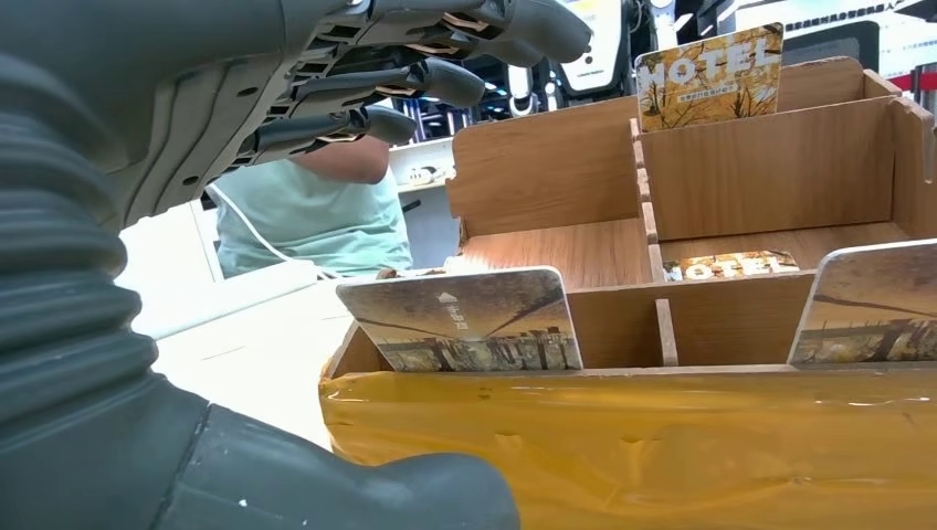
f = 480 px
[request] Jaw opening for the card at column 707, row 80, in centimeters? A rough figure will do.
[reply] It's about 3 cm across.
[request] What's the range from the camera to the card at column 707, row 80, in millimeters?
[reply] It's 193 mm away.
